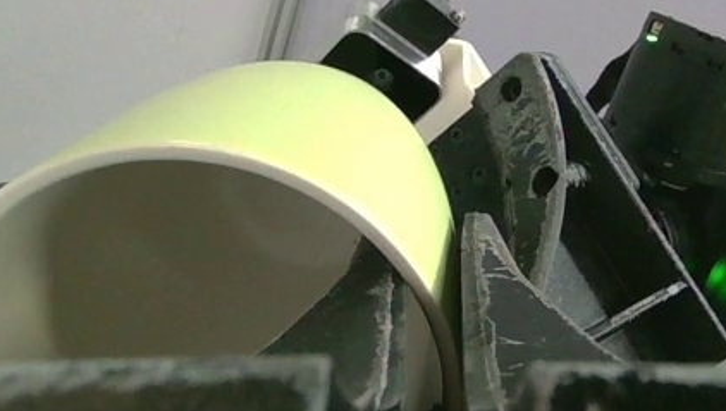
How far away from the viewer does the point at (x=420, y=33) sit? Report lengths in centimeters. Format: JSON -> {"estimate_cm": 25.1}
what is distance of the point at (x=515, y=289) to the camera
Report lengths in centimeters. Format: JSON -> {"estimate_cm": 10.0}
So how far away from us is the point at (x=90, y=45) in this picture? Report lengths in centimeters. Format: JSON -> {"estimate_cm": 76.7}
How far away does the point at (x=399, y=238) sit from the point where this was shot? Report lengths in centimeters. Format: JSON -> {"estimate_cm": 10.8}
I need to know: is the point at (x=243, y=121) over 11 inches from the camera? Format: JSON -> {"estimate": false}
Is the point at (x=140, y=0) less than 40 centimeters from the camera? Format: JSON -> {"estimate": false}
